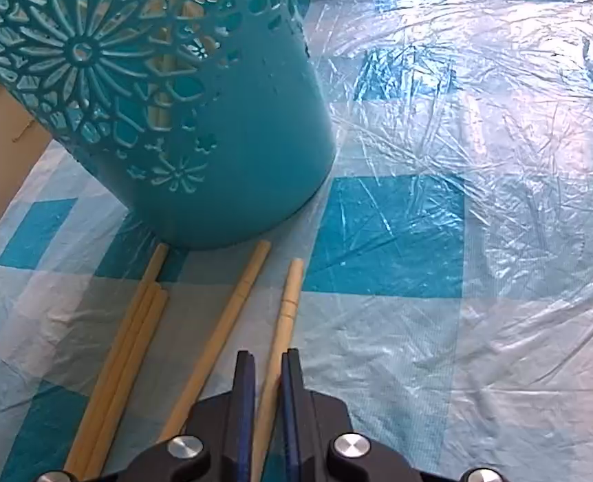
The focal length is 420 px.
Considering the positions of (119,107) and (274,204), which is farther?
(274,204)

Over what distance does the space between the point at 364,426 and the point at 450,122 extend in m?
0.133

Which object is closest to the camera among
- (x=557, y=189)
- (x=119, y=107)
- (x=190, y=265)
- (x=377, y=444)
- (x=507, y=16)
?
(x=377, y=444)

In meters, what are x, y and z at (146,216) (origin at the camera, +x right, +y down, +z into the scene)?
(-0.060, -0.010, 0.163)

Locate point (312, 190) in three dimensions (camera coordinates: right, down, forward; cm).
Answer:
(0.7, -2.1, 17.2)

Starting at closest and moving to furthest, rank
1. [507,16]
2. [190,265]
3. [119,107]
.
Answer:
[119,107] < [190,265] < [507,16]

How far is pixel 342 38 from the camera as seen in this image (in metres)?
0.254

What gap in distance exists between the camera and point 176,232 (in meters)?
0.167

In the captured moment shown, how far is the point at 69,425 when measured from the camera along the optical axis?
13.8 cm

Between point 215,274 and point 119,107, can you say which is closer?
point 119,107

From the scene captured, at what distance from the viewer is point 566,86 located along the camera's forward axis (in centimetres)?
16.5

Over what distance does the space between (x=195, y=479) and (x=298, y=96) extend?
12.7 centimetres

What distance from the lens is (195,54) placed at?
110 millimetres

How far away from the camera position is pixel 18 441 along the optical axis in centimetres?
13.9

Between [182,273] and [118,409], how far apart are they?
0.062m

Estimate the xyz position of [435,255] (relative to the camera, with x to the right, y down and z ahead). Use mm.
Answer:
(47, 4, 138)

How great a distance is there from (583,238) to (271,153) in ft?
0.374

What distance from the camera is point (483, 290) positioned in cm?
12.3

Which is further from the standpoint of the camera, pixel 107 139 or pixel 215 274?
pixel 215 274

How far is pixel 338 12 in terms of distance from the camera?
11.04 inches

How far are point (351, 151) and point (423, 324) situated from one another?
0.089 metres

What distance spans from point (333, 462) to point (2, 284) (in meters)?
0.238

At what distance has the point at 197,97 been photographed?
0.392 feet
